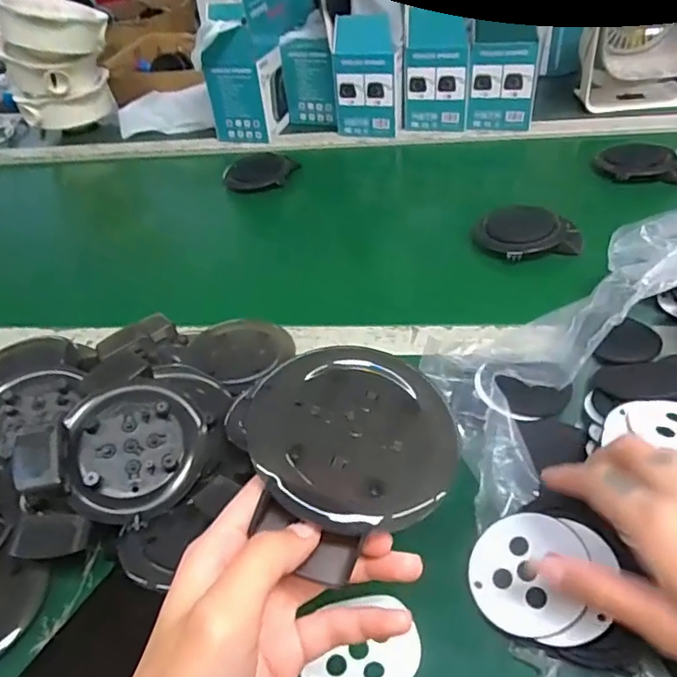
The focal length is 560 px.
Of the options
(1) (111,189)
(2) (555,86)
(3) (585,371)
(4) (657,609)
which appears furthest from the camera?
(1) (111,189)

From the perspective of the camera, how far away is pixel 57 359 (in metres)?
0.445

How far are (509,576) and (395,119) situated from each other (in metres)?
0.642

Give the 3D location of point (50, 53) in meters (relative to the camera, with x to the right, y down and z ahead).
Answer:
(-0.404, -0.400, 0.786)

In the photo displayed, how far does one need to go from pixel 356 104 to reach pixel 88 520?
2.103 ft

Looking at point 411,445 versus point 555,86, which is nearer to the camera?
point 411,445

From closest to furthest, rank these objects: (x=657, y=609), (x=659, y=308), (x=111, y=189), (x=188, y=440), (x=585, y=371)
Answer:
(x=657, y=609) → (x=188, y=440) → (x=585, y=371) → (x=659, y=308) → (x=111, y=189)

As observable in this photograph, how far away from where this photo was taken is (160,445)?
34.7cm

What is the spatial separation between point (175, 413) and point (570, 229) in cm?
42.8

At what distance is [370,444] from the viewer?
0.789 feet

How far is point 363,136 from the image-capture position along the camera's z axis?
79.9 centimetres

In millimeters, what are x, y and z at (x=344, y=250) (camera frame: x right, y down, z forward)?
(9, -143, 916)

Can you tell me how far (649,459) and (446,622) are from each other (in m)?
0.133

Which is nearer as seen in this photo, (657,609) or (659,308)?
(657,609)

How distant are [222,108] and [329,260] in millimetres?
277

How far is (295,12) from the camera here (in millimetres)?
842

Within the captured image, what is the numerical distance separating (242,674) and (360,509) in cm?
7.1

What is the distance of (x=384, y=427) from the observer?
0.807 feet

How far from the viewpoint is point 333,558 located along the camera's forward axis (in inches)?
8.67

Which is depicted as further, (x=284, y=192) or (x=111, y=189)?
(x=111, y=189)

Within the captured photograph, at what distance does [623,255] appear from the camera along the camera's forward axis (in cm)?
46.1

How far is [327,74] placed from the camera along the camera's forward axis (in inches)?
31.41

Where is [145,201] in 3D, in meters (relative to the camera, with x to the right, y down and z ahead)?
(-0.360, -0.256, 1.045)
